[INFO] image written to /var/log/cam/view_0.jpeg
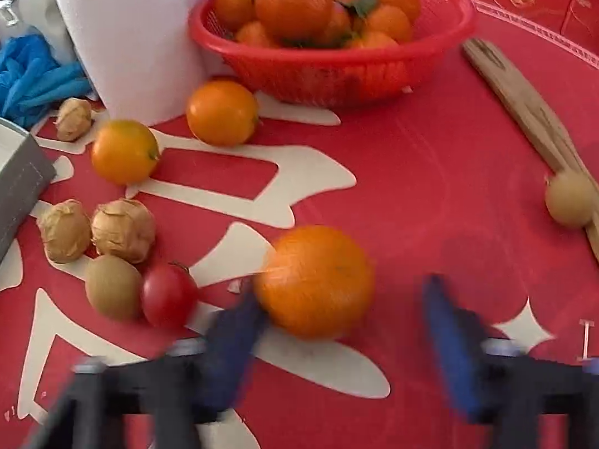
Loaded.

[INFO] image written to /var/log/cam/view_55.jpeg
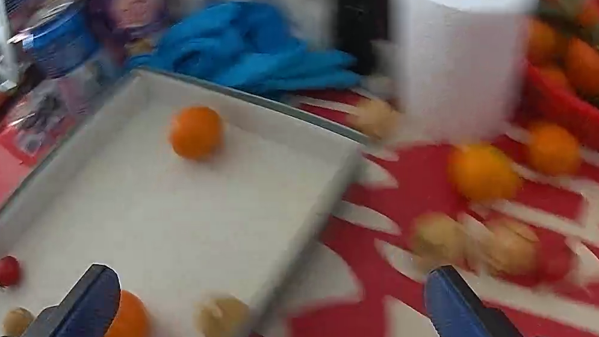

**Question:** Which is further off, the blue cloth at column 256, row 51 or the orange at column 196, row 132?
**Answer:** the blue cloth

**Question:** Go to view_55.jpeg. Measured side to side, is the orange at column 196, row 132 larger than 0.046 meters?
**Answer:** no

